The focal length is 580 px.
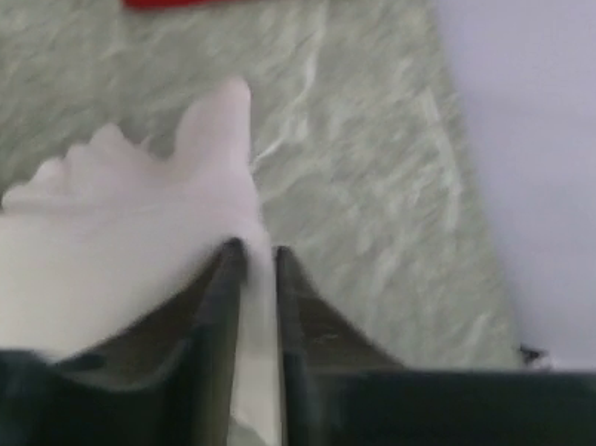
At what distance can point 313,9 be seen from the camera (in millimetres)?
414

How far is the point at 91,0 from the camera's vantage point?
0.31m

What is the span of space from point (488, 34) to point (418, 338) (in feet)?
0.88

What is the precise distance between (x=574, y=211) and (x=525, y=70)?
132mm

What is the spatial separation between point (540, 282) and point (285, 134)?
321 mm

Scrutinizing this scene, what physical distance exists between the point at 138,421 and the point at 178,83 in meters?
0.32

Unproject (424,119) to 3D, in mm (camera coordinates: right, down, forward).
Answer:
(108, -89, 497)

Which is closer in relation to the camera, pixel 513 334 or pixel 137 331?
pixel 137 331

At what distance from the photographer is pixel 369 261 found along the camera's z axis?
464 mm

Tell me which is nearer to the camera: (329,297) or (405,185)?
(329,297)

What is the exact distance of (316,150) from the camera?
42.3 cm

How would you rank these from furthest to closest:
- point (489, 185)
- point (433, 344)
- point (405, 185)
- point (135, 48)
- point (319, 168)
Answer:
point (489, 185) > point (433, 344) > point (405, 185) > point (319, 168) > point (135, 48)

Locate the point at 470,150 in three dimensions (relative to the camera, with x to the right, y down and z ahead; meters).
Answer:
(0.160, -0.068, 0.541)

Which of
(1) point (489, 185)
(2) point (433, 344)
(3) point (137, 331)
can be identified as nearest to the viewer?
(3) point (137, 331)

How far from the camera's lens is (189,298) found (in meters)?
0.11

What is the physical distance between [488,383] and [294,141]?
38.2 cm

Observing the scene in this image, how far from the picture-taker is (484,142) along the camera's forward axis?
543 mm

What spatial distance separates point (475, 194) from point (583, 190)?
92 millimetres

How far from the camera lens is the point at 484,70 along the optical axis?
51.1 cm

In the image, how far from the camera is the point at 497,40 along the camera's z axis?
491 millimetres

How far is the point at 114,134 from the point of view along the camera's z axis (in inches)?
12.79

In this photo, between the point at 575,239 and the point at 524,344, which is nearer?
the point at 575,239

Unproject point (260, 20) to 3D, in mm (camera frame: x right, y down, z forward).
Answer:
(-26, -138, 385)
